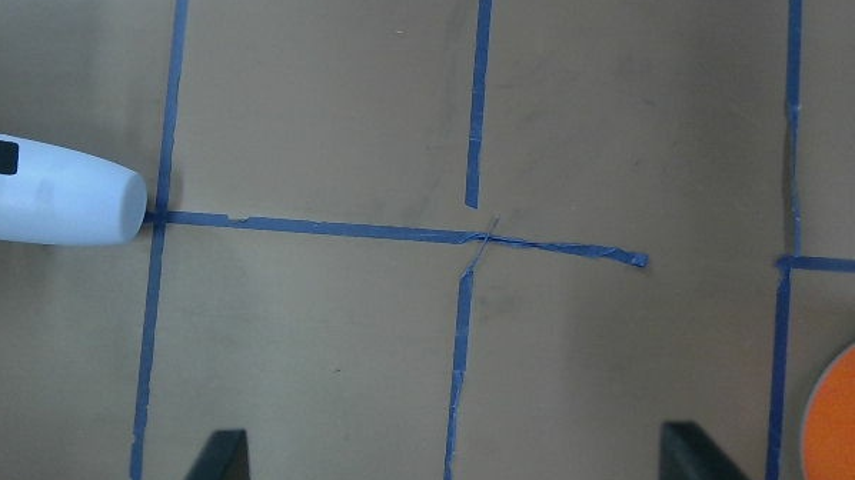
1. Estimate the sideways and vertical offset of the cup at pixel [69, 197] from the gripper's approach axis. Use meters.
It's 0.25 m left and 0.03 m up in the gripper's frame.
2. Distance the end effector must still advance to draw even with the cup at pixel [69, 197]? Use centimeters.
The cup at pixel [69, 197]: 31 cm.
